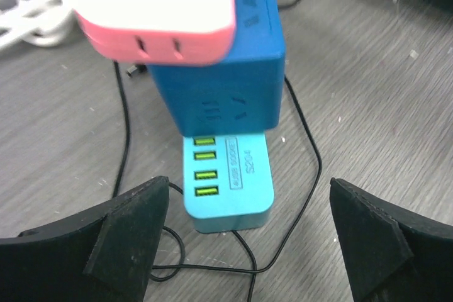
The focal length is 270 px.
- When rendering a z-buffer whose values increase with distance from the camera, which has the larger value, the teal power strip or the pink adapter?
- The teal power strip
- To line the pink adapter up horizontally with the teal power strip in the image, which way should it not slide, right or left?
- Left
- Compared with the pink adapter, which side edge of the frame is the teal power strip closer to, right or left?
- Right
